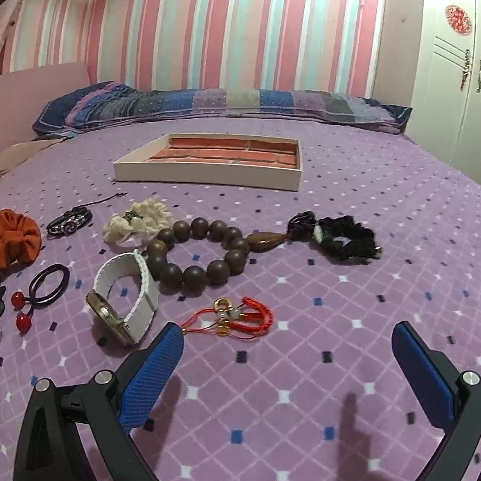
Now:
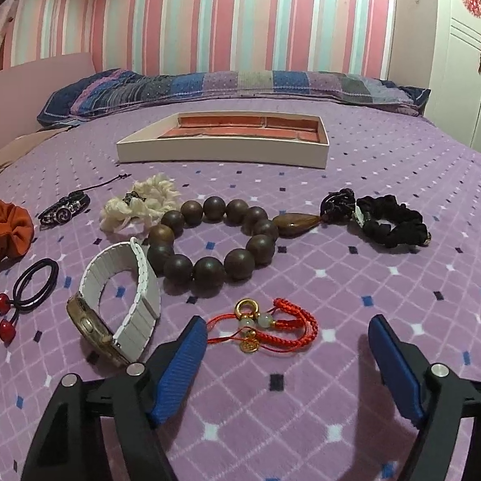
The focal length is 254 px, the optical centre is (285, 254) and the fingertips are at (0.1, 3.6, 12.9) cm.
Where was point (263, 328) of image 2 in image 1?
[234, 319]
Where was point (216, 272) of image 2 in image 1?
[201, 277]
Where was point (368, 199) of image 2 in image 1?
[327, 220]
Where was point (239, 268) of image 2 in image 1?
[218, 275]
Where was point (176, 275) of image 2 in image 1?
[170, 280]
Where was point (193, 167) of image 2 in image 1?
[182, 189]
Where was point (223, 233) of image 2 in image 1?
[206, 248]
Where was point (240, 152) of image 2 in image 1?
[223, 176]
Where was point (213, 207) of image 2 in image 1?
[198, 227]
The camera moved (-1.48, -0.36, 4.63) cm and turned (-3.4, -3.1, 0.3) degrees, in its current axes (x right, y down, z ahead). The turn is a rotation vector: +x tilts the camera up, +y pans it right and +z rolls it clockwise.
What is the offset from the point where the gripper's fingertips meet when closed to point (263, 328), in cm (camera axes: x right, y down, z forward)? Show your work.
Match in image 1: (234, 319)
Lens distortion: small
Corrected for the turn = (234, 319) rotated by (3.4, 3.1, -0.3) degrees = (249, 303)
Shift in y = 303 − 328 = -25 px
Pixels from centre = 303 − 254 = 49 px
Depth = (focal length × move down − pixels from centre × move ahead) ÷ shift = (254 × (-0.36) − 49 × 4.63) ÷ (-25) = (-91.44 − 226.87) ÷ (-25) = -318.31 ÷ (-25) = 12.7 cm
Right of the camera ≈ -1.1 cm
Down from the camera ≈ 3.9 cm
Offset = (right, down, depth) − fingertips = (-1.1, 3.9, 12.7) − (0.1, 3.6, 12.9) = (-1.2, 0.3, -0.2) cm
Is that point where the fingertips would close? yes
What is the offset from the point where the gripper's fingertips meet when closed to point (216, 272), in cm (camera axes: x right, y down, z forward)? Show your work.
Match in image 1: (201, 277)
Lens distortion: too large to triangulate
Estimated depth ≈ 14.4 cm
Right of the camera = (x − centre x) × depth ÷ focal length = (216 − 285) × 14.4 ÷ 254 = -3.9 cm
Down from the camera = (y − centre y) × depth ÷ focal length = (272 − 254) × 14.4 ÷ 254 = 1.0 cm
Offset = (right, down, depth) − fingertips = (-3.9, 1.0, 14.4) − (0.1, 3.6, 12.9) = (-4.0, -2.6, 1.5) cm
Is that point where the fingertips would close? no
